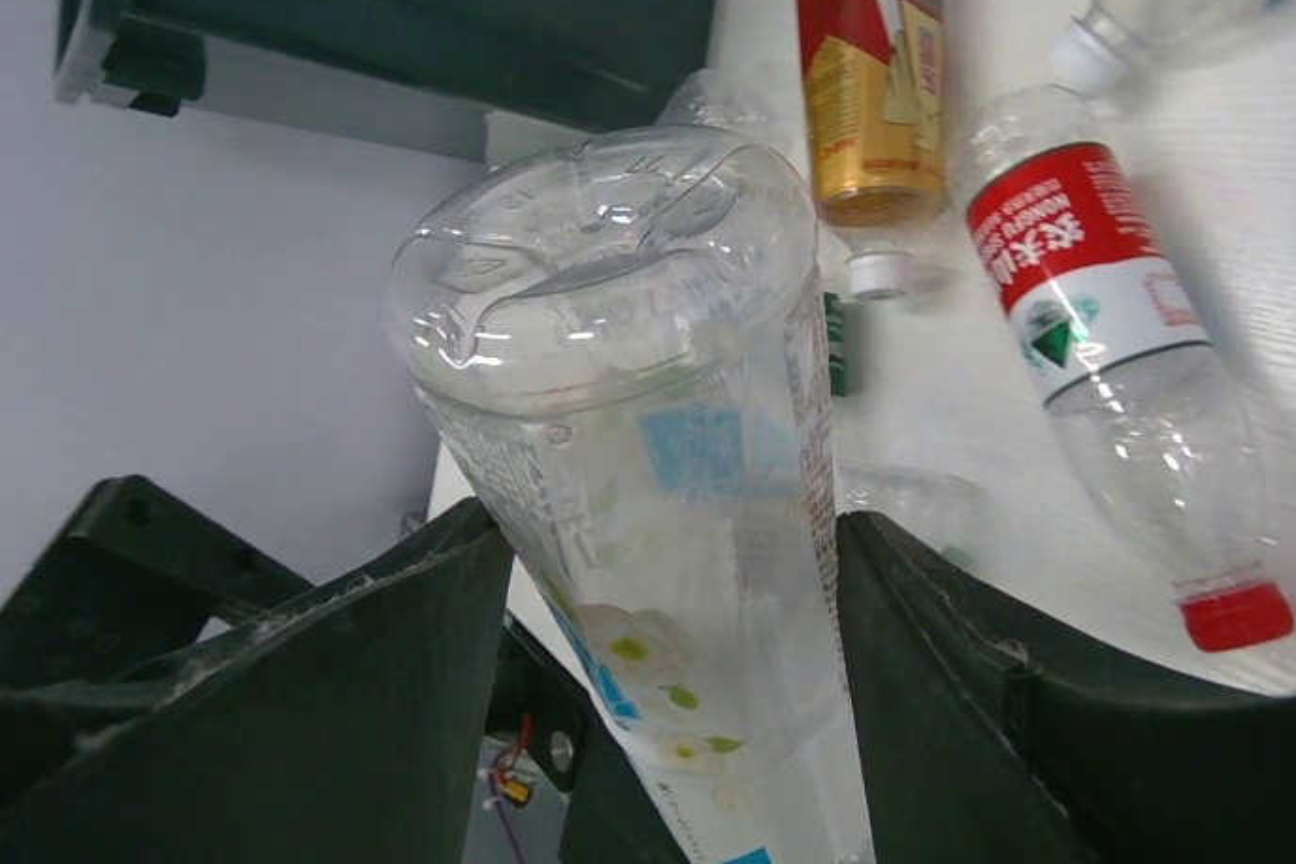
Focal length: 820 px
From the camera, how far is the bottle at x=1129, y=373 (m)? About 0.286 m.
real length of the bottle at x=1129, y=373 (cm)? About 22.2 cm.
